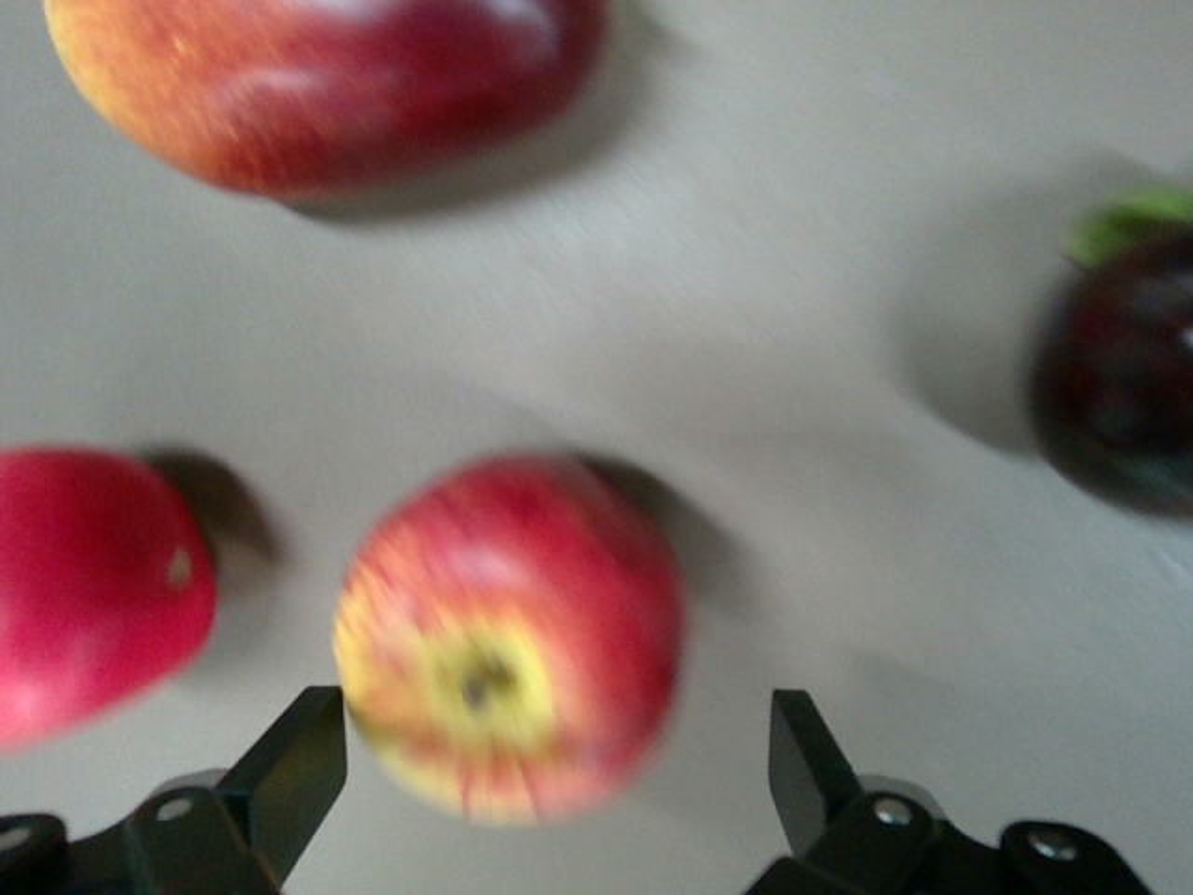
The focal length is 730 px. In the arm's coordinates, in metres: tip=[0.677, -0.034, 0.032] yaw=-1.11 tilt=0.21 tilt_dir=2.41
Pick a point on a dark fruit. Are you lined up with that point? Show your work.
Dark fruit: pixel (1130, 362)
Spot straight below the gripper: (557, 728)
Error right in the picture ≈ 0.104 m
Error up in the picture ≈ 0.083 m
Picture right, in the arm's axes = (cos(yaw), sin(yaw)) = (cos(-1.11), sin(-1.11)) = (0.445, -0.896)
Picture up, in the arm's axes = (-sin(yaw), cos(yaw)) = (0.896, 0.445)
Move = error right × picture right + error up × picture up = 0.104 × (0.445, -0.896) + 0.083 × (0.896, 0.445) = (0.121, -0.056) m
Target = tip + move = (0.677, -0.034) + (0.121, -0.056) = (0.798, -0.090) m
Distance to move = √(0.121² + (-0.056)²) = 0.133 m
Lined up (within 0.02 m)? 0.133 ≥ 0.02, so no
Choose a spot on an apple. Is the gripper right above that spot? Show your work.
Apple: pixel (507, 640)
Spot straight below the gripper: (557, 728)
Error right in the picture ≈ -0.002 m
Error up in the picture ≈ 0.032 m
Picture right, in the arm's axes = (cos(yaw), sin(yaw)) = (cos(-1.11), sin(-1.11)) = (0.445, -0.896)
Picture up, in the arm's axes = (-sin(yaw), cos(yaw)) = (0.896, 0.445)
Move = error right × picture right + error up × picture up = -0.002 × (0.445, -0.896) + 0.032 × (0.896, 0.445) = (0.028, 0.016) m
Target = tip + move = (0.677, -0.034) + (0.028, 0.016) = (0.705, -0.018) m
Distance to move = √(0.028² + 0.016²) = 0.032 m
Lined up (within 0.02 m)? 0.032 ≥ 0.02, so no
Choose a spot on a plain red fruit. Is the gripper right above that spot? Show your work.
Plain red fruit: pixel (94, 582)
Spot straight below the gripper: (557, 728)
Error right in the picture ≈ -0.104 m
Error up in the picture ≈ 0.035 m
Picture right, in the arm's axes = (cos(yaw), sin(yaw)) = (cos(-1.11), sin(-1.11)) = (0.445, -0.896)
Picture up, in the arm's axes = (-sin(yaw), cos(yaw)) = (0.896, 0.445)
Move = error right × picture right + error up × picture up = -0.104 × (0.445, -0.896) + 0.035 × (0.896, 0.445) = (-0.015, 0.109) m
Target = tip + move = (0.677, -0.034) + (-0.015, 0.109) = (0.662, 0.075) m
Distance to move = √((-0.015)² + 0.109²) = 0.110 m
Lined up (within 0.02 m)? 0.110 ≥ 0.02, so no
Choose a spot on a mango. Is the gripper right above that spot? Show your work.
Mango: pixel (327, 86)
Spot straight below the gripper: (557, 728)
Error right in the picture ≈ -0.034 m
Error up in the picture ≈ 0.133 m
Picture right, in the arm's axes = (cos(yaw), sin(yaw)) = (cos(-1.11), sin(-1.11)) = (0.445, -0.896)
Picture up, in the arm's axes = (-sin(yaw), cos(yaw)) = (0.896, 0.445)
Move = error right × picture right + error up × picture up = -0.034 × (0.445, -0.896) + 0.133 × (0.896, 0.445) = (0.104, 0.090) m
Target = tip + move = (0.677, -0.034) + (0.104, 0.090) = (0.781, 0.056) m
Distance to move = √(0.104² + 0.090²) = 0.138 m
Lined up (within 0.02 m)? 0.138 ≥ 0.02, so no
